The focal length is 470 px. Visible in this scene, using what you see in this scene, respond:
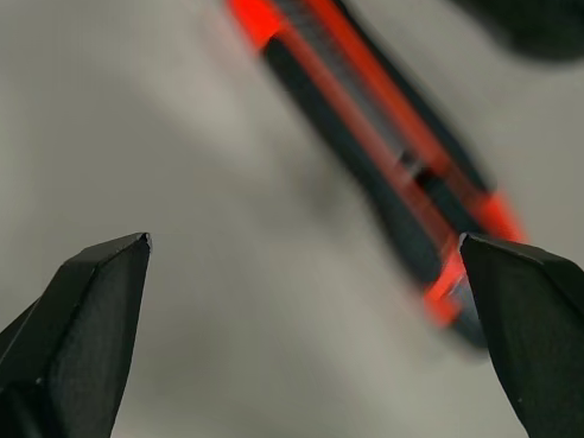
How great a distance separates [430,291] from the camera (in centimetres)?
11.5

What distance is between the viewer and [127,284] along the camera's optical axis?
0.283 ft

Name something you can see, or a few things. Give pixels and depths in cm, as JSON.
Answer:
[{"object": "knife", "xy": [376, 164], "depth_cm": 11.3}]

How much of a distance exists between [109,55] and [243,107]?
34mm

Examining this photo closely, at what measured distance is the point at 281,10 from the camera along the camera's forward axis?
0.107 m

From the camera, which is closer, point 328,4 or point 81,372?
point 81,372

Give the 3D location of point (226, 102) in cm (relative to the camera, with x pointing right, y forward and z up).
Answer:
(-1.6, 11.6, 2.9)

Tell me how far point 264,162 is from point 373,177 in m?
0.028

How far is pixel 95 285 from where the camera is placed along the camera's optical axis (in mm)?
71

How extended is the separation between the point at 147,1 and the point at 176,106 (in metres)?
0.024

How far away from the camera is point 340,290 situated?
129 mm

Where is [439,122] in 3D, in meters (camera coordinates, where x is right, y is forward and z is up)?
(0.036, 0.118, 0.024)

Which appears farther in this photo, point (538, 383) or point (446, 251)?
point (446, 251)

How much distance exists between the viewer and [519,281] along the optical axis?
0.084 metres

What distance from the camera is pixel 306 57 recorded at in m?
0.109

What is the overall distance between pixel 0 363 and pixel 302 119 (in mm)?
87

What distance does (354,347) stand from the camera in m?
0.131

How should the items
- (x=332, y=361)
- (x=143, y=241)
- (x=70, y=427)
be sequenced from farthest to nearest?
(x=332, y=361)
(x=143, y=241)
(x=70, y=427)
